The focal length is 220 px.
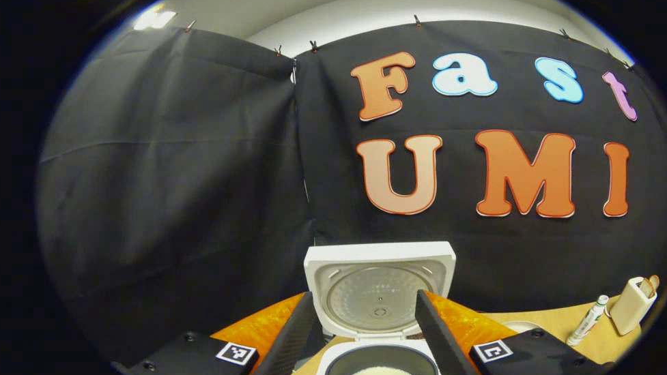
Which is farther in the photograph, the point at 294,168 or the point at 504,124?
the point at 294,168

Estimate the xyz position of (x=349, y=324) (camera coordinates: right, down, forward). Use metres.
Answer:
(0.023, 0.301, 0.345)

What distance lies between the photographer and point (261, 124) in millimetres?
834

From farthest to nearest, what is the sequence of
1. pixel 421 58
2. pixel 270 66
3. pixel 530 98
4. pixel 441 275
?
pixel 270 66, pixel 421 58, pixel 530 98, pixel 441 275

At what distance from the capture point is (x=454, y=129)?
2.084 ft

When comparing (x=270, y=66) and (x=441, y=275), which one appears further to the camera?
(x=270, y=66)

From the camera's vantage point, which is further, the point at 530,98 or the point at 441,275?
the point at 530,98

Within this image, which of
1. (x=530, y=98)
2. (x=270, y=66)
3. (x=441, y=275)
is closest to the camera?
(x=441, y=275)

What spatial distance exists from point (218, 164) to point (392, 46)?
886 millimetres

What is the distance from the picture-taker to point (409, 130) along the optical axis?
738 millimetres

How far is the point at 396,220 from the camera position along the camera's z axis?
0.78 m

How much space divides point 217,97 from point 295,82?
53.4cm

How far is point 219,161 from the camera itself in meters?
0.65

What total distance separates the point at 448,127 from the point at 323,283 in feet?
2.19

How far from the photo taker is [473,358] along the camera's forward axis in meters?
0.05

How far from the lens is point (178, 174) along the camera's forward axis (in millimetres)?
516

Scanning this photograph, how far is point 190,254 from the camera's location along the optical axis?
0.52 metres

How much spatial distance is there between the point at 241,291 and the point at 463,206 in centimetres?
83.7

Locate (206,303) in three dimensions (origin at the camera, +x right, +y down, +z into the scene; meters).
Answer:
(-0.426, 0.397, 0.520)

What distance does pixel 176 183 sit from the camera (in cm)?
50.8

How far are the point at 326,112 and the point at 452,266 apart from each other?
2.979 ft

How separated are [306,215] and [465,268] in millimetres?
725

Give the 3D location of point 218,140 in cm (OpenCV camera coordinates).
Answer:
(-39.0, -18.7, 65.3)
